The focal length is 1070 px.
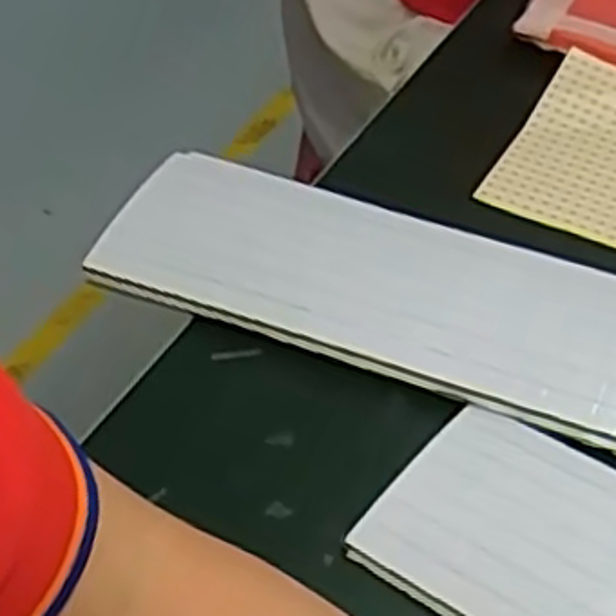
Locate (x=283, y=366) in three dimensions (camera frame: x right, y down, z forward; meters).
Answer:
(-0.010, 0.025, 0.445)

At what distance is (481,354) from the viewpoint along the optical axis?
0.43 metres

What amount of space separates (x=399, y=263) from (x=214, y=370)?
0.10 m

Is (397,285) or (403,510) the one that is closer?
(403,510)

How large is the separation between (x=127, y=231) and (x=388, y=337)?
0.13 m

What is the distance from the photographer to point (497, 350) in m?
0.43

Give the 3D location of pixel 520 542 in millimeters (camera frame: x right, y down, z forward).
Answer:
(75, 83, 372)

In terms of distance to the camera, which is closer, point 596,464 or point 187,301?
point 596,464

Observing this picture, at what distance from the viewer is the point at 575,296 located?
45.8 centimetres

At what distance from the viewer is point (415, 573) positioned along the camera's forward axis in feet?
1.20

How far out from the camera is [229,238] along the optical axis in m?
0.48

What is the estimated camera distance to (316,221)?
0.49 meters

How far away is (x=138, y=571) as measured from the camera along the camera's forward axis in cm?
28.3

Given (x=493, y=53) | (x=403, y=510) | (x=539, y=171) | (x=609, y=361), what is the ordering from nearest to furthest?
(x=403, y=510)
(x=609, y=361)
(x=539, y=171)
(x=493, y=53)

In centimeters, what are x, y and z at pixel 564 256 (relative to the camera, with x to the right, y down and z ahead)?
(11.4, -2.2, 48.1)

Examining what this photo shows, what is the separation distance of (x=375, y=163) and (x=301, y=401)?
0.547 ft

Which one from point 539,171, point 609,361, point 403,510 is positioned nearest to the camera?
point 403,510

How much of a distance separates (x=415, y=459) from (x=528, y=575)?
6.4 cm

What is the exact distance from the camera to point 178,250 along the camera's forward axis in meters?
0.47

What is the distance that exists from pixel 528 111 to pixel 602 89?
0.04 metres

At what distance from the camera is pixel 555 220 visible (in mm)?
510

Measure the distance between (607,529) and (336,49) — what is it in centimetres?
54.1

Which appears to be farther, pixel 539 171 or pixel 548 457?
pixel 539 171
